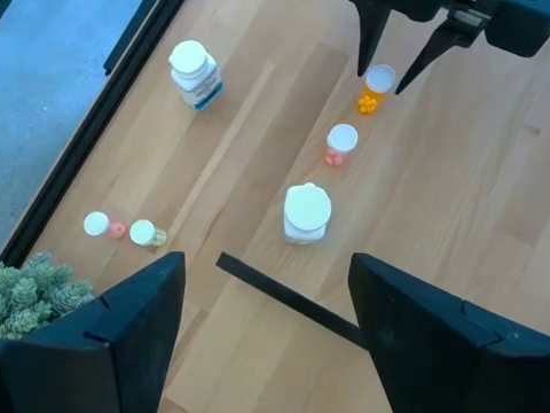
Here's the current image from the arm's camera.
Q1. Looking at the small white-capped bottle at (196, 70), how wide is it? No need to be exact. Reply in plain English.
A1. roughly 0.05 m

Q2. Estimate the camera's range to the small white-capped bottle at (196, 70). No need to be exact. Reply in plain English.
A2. About 0.41 m.

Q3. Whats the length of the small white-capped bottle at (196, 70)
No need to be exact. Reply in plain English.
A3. Approximately 0.08 m.

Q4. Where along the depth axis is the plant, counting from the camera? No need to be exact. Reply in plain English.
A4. 0.33 m, roughly.

